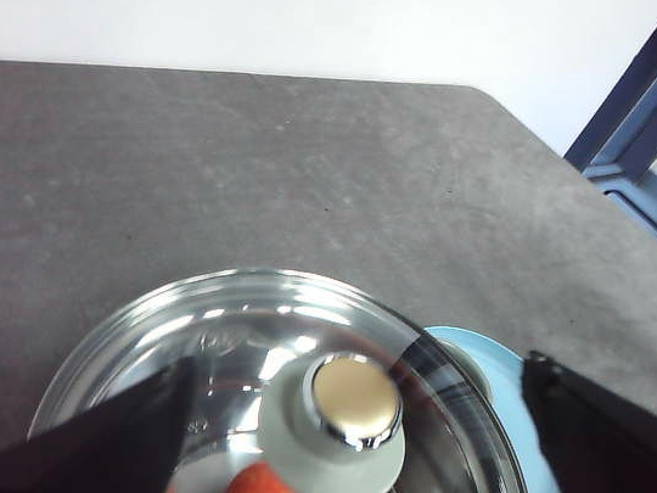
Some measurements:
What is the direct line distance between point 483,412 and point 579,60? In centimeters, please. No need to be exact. ~120 centimeters
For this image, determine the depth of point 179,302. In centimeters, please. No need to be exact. Roughly 31 centimeters from the viewpoint.
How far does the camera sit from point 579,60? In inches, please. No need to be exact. 51 inches.
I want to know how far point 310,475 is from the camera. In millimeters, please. I'd say 226 millimeters.
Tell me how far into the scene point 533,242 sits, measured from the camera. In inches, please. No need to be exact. It's 31 inches away.
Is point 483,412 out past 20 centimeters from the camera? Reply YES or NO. YES
